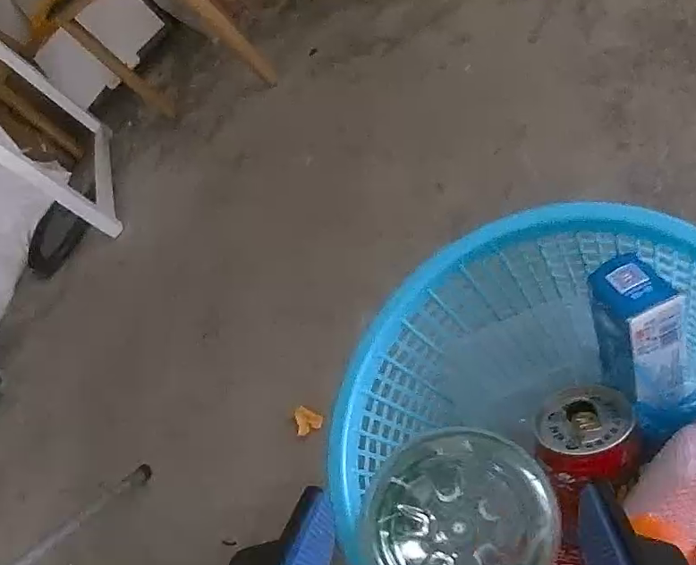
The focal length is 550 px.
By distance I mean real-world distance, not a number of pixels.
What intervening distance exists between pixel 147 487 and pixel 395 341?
0.566 m

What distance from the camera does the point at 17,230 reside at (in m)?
1.398

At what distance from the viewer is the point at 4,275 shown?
4.600 feet

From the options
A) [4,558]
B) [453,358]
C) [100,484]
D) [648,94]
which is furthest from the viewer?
[4,558]

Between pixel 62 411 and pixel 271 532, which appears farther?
pixel 62 411

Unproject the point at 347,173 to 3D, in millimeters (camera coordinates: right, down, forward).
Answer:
(-4, -151, 758)

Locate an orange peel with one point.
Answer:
(665, 533)

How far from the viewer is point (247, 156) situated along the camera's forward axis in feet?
3.080

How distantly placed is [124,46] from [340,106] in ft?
3.614

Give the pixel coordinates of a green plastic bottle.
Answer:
(458, 527)

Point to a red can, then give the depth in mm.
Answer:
[587, 429], 277 mm

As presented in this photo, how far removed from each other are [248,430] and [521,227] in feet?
1.518

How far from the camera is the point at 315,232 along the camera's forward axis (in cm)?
73.4

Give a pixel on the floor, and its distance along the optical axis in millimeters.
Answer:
(250, 353), 702 millimeters

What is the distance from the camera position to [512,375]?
34.5cm

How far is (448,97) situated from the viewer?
0.722 metres

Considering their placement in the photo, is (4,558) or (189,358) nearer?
(189,358)

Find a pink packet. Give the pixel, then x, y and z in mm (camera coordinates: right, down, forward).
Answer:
(687, 479), at (149, 85, 198)

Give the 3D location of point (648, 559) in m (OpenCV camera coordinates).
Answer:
(0.050, 0.047, 0.074)

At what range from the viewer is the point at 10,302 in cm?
143.4

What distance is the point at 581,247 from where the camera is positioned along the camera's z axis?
286mm

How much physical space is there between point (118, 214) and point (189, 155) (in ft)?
0.770
